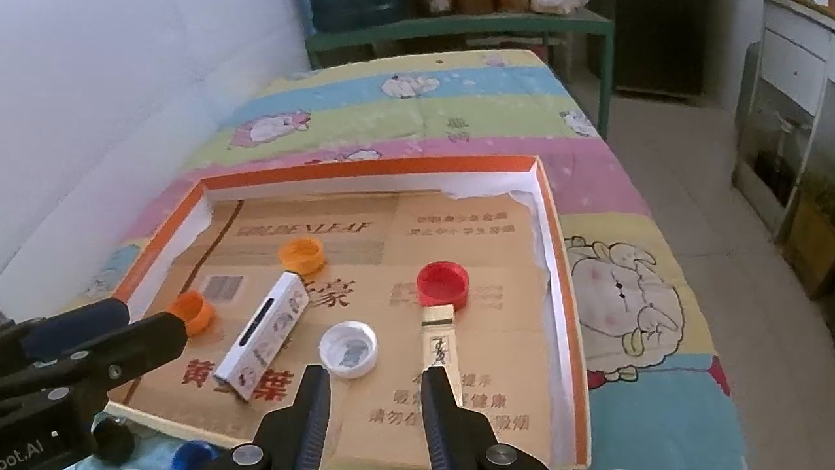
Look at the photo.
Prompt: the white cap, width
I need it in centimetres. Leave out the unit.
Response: 3.1

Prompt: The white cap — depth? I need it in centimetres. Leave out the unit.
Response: 21.8

